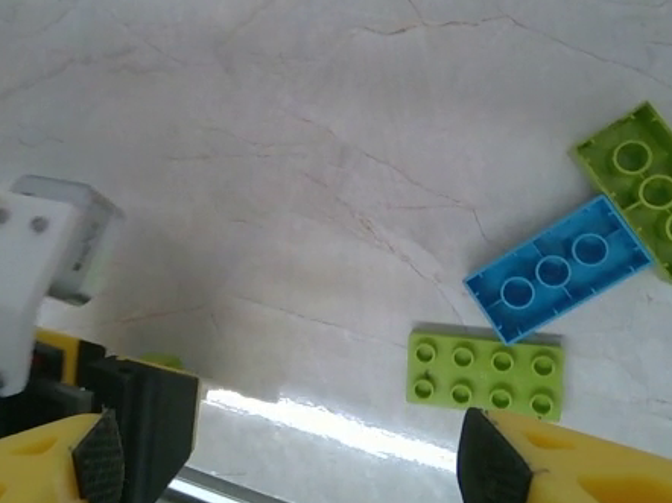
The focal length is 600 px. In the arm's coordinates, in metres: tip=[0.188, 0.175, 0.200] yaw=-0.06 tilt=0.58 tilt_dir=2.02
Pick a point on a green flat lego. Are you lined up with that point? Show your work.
Green flat lego: at (485, 373)
Where the gripper would land: (416, 309)
Gap right in the picture ≈ 0.030 m
Gap up in the picture ≈ -0.026 m
Picture right, in the arm's axes = (cos(yaw), sin(yaw)) = (cos(-0.06), sin(-0.06)) = (0.998, -0.060)
Picture up, in the arm's axes = (-sin(yaw), cos(yaw)) = (0.060, 0.998)
Move = gap right × picture right + gap up × picture up = 0.030 × (0.998, -0.060) + (-0.026) × (0.060, 0.998) = (0.028, -0.028) m
Target = tip + move = (0.188, 0.175) + (0.028, -0.028) = (0.216, 0.147) m
Length of the move = √(0.028² + (-0.028)²) = 0.040 m
Lined up (within 0.02 m)? 0.040 ≥ 0.02, so no
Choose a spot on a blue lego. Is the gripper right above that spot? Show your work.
Blue lego: at (557, 287)
Where the gripper would land: (416, 309)
Gap right in the picture ≈ 0.057 m
Gap up in the picture ≈ 0.011 m
Picture right, in the arm's axes = (cos(yaw), sin(yaw)) = (cos(-0.06), sin(-0.06)) = (0.998, -0.060)
Picture up, in the arm's axes = (-sin(yaw), cos(yaw)) = (0.060, 0.998)
Move = gap right × picture right + gap up × picture up = 0.057 × (0.998, -0.060) + 0.011 × (0.060, 0.998) = (0.058, 0.008) m
Target = tip + move = (0.188, 0.175) + (0.058, 0.008) = (0.246, 0.183) m
Length of the move = √(0.058² + 0.008²) = 0.059 m
Lined up (within 0.02 m)? 0.059 ≥ 0.02, so no
